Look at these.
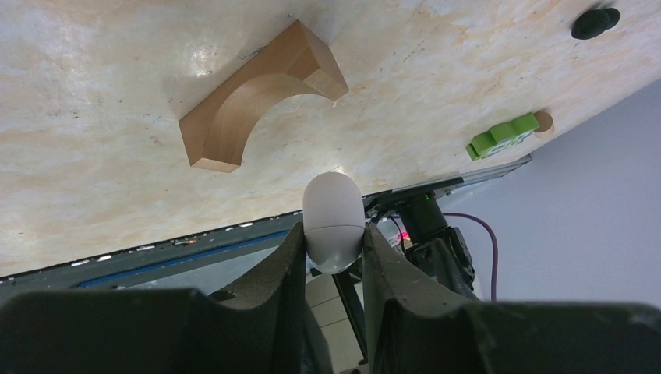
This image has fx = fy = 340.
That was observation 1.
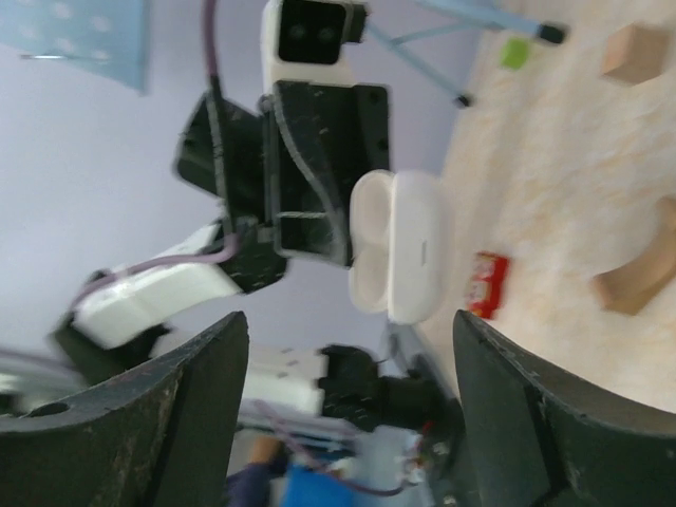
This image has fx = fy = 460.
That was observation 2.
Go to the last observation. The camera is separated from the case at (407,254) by 7.1 inches.
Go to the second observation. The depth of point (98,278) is 19.9 inches.
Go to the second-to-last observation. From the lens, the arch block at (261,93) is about 5.9 inches away.
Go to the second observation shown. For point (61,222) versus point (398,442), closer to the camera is point (398,442).
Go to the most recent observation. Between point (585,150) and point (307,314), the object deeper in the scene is point (307,314).
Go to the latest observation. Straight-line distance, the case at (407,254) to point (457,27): 27.8 inches.
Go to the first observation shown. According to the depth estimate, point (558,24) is 8.3 inches from the camera.
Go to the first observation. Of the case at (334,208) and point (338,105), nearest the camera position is the case at (334,208).
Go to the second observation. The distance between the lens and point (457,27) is 29.6 inches.
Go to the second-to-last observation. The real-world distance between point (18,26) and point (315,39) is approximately 3.6 inches.
